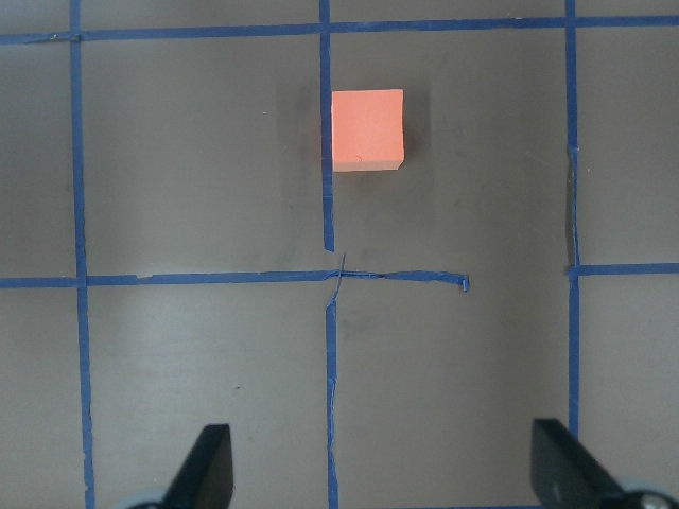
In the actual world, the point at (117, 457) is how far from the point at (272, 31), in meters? 0.448m
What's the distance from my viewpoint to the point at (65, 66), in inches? 18.8in
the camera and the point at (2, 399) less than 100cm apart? Yes
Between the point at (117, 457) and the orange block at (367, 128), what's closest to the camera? The orange block at (367, 128)
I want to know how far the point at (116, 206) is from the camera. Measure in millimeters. 482mm
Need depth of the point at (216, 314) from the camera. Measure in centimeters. 48.5cm
